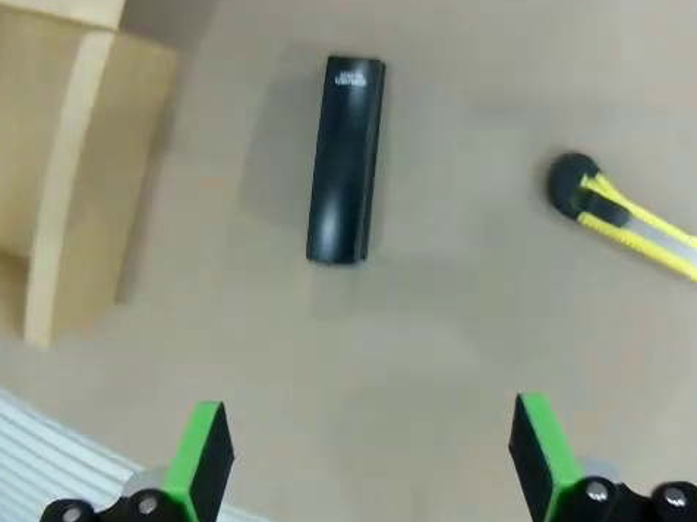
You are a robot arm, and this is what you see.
Input: Need depth of the spot at (533, 272) from the camera.
Output: Roughly 0.316 m.
Input: Say the depth of the spot at (388, 110).
Output: Roughly 0.303 m.
Input: Which has the larger depth value, the spot at (328, 331) or the spot at (198, 499)?
Output: The spot at (328, 331).
